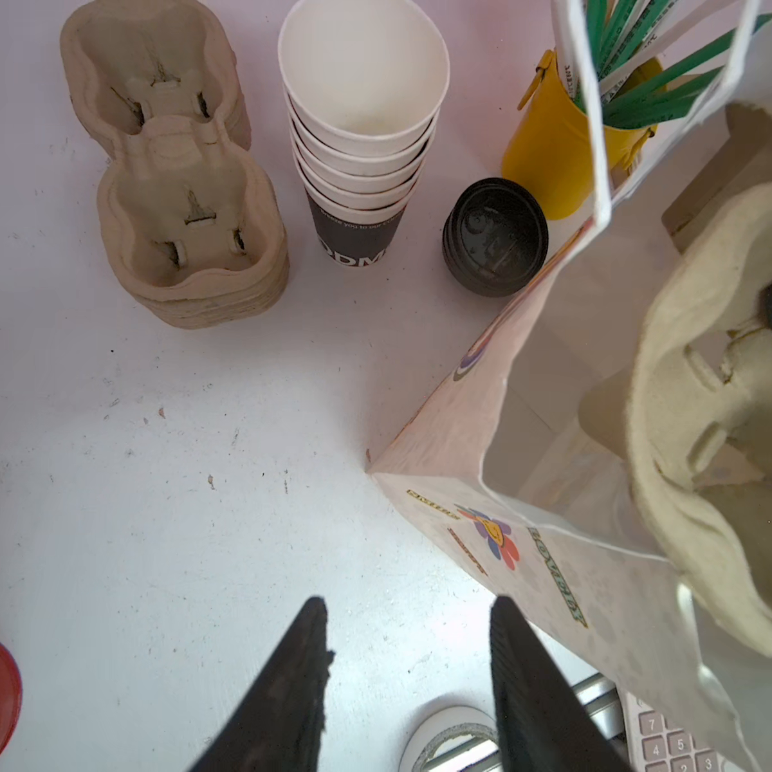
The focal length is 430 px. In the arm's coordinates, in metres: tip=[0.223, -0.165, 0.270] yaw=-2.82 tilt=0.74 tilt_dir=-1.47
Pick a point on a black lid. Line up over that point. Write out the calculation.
Black lid: pixel (493, 239)
Spot straight below the gripper: (344, 532)
Offset right in the image ≈ 0.119 m
Offset up in the image ≈ 0.227 m
Image right, in the arm's axes = (cos(yaw), sin(yaw)) = (cos(-2.82), sin(-2.82)) = (-0.949, -0.316)
Image up, in the arm's axes = (-sin(yaw), cos(yaw)) = (0.316, -0.949)
Move = offset right · image right + offset up · image up = 0.119 · (-0.949, -0.316) + 0.227 · (0.316, -0.949) = (-0.041, -0.253) m
New position = tip + move = (0.223, -0.165) + (-0.041, -0.253) = (0.182, -0.418) m
Distance to move = √((-0.041)² + (-0.253)²) = 0.256 m
Lined up before moving (within 0.02 m)? 0.256 ≥ 0.02, so no
